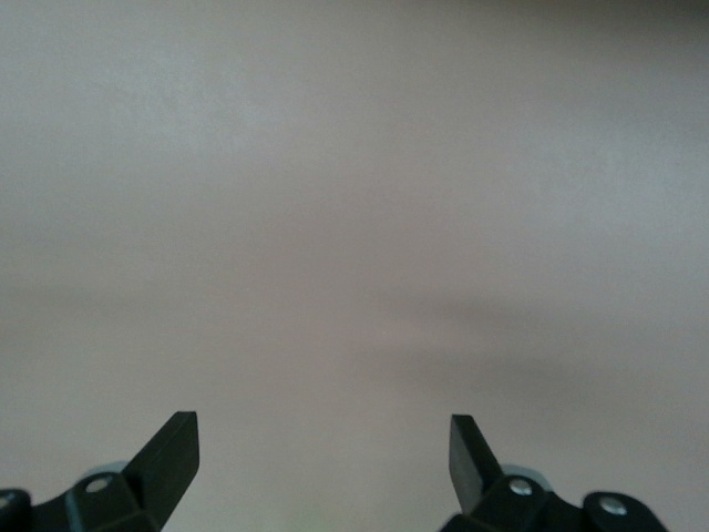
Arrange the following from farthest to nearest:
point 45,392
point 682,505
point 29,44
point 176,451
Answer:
1. point 682,505
2. point 45,392
3. point 29,44
4. point 176,451

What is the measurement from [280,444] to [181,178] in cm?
39.3

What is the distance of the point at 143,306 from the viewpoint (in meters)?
0.577

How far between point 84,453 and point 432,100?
691mm

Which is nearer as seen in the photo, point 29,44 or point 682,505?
point 29,44

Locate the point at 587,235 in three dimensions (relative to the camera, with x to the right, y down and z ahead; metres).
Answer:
(0.304, -0.043, 0.563)

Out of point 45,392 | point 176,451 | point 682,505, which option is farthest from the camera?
point 682,505

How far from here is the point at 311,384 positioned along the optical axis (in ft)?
1.967

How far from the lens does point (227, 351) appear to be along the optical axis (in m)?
0.590

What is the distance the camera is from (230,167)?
0.544 meters

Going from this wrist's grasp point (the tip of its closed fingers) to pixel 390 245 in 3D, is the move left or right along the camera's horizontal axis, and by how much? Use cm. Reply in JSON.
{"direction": "right", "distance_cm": 5.4}

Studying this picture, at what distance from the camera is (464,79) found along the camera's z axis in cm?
52.6

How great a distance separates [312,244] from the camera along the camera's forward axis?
563 millimetres

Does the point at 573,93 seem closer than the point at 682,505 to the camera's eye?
Yes

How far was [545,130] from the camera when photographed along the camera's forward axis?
1.764 ft

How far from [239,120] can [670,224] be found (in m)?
0.575

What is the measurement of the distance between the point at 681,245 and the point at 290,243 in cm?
52.0

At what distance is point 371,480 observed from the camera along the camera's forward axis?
629 mm

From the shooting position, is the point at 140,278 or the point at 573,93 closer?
the point at 573,93

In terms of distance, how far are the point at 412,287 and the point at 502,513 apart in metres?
0.482

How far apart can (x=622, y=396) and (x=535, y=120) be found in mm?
405

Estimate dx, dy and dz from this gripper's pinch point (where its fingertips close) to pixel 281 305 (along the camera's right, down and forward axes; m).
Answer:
(-0.091, -0.009, 0.414)

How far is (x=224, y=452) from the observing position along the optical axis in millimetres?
619

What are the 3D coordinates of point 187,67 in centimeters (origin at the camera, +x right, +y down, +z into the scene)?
(-20.8, -24.6, 52.1)

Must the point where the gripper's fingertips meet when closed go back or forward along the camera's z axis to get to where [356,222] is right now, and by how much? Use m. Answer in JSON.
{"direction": "forward", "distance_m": 0.394}

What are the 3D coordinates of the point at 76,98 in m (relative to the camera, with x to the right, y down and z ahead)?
(-0.348, -0.210, 0.526)

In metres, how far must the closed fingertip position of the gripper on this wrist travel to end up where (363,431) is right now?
0.483
